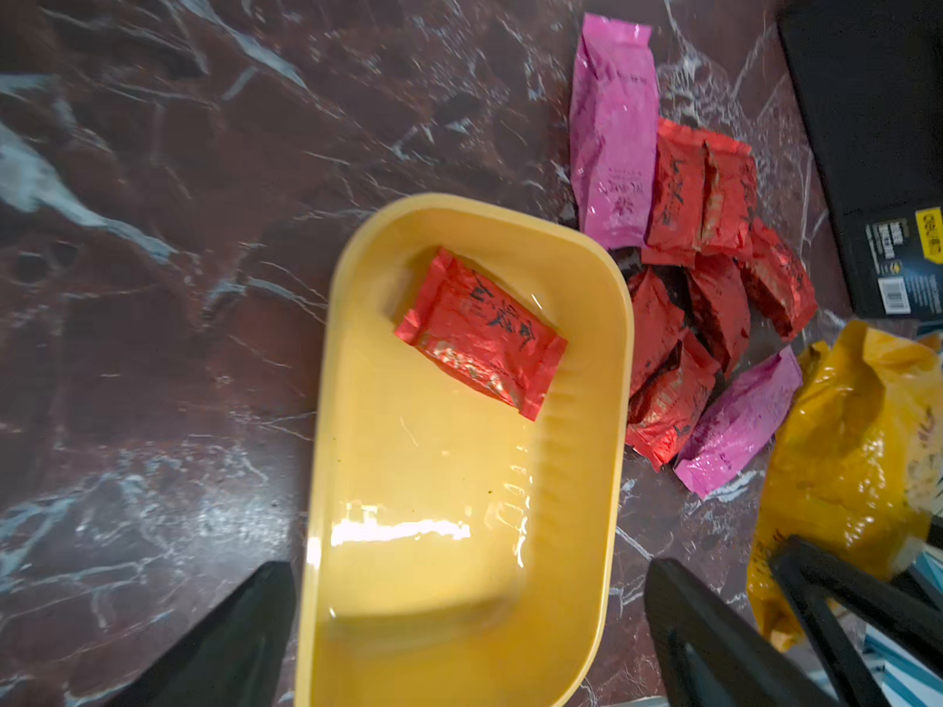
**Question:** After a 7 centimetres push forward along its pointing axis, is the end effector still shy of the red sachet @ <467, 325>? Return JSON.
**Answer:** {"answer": true}

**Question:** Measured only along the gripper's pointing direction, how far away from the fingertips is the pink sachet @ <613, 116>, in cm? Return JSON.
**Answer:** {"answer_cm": 23}

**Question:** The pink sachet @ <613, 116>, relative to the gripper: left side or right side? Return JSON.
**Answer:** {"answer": "right"}

